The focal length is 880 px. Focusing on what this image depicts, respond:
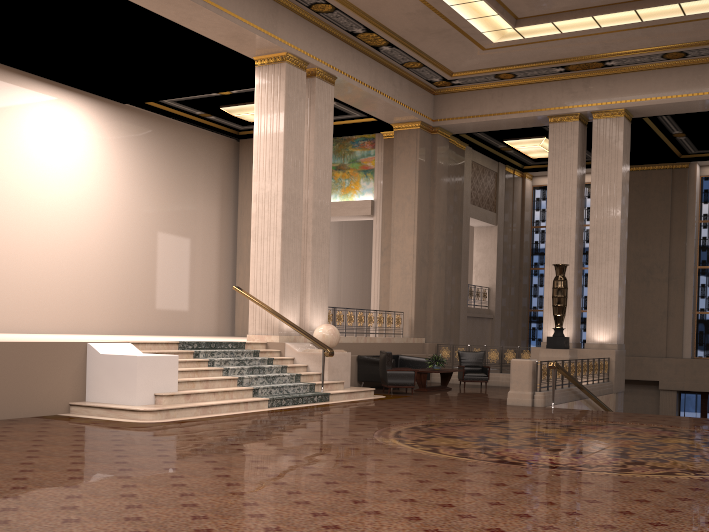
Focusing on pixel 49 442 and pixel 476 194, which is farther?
pixel 476 194

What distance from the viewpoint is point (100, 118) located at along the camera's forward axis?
801 inches

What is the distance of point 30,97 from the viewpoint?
61.3ft

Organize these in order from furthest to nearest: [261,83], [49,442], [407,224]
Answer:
1. [407,224]
2. [261,83]
3. [49,442]

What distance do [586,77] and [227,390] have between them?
39.1 feet

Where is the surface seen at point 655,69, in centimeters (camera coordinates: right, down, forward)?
(657, -426, 1957)

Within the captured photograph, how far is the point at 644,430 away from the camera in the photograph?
11.7 metres

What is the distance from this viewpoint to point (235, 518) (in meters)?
5.55

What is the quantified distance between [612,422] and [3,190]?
1264 centimetres

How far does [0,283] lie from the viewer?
58.6 feet

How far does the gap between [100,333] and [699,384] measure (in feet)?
53.4

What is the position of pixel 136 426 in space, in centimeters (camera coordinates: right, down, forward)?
(-262, 193, 1051)

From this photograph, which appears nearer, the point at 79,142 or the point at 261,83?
the point at 261,83

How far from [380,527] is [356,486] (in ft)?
4.71

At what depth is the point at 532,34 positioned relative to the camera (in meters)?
18.2

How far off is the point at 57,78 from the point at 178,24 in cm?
483

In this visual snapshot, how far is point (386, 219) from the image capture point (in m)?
22.8

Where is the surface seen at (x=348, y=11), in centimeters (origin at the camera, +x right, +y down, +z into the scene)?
(-11, -476, 1705)

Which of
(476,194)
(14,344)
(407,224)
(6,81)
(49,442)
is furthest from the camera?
(476,194)

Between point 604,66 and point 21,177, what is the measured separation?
41.8 feet

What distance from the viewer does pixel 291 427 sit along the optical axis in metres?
10.8

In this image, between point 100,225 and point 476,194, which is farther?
point 476,194

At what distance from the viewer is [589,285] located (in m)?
20.1
